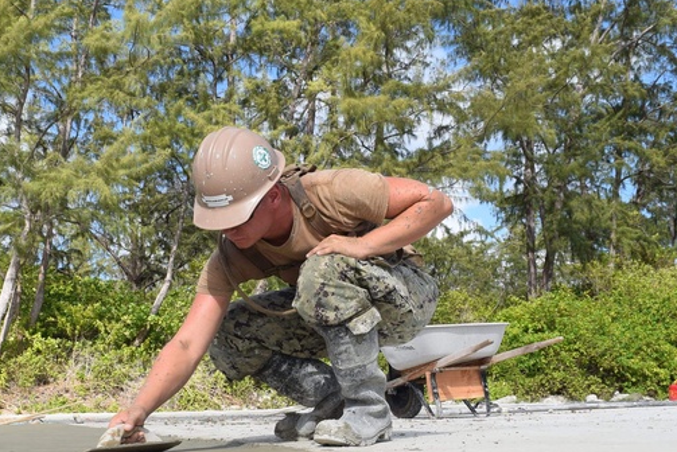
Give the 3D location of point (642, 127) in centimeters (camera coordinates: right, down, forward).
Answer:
(747, -241, 2281)

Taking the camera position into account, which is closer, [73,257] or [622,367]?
[622,367]

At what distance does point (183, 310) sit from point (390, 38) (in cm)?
566

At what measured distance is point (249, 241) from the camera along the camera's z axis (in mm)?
3900

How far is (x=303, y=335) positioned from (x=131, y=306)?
8.76 m

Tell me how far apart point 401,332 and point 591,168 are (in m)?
17.1

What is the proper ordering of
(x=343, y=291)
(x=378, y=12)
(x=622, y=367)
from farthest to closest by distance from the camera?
(x=378, y=12)
(x=622, y=367)
(x=343, y=291)

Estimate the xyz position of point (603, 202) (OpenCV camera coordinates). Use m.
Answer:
(5.77, -0.49, 20.08)

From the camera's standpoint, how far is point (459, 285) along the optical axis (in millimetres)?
20315

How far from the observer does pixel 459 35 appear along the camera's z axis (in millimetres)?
17361

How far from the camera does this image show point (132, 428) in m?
3.81

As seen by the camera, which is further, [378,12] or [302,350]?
[378,12]

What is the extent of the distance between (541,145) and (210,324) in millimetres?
17273

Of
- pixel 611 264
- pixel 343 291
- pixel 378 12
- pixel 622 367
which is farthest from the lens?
pixel 611 264

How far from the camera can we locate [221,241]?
4208 millimetres

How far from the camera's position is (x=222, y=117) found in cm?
1322

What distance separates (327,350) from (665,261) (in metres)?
18.1

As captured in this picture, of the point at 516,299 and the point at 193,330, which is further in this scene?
the point at 516,299

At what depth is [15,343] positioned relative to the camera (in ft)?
38.0

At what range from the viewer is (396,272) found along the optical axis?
14.3ft

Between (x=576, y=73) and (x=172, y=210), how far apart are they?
8639 mm

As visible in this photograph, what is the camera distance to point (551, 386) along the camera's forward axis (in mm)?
11978

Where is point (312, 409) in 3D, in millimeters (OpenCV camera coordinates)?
(-136, 973, 4738)
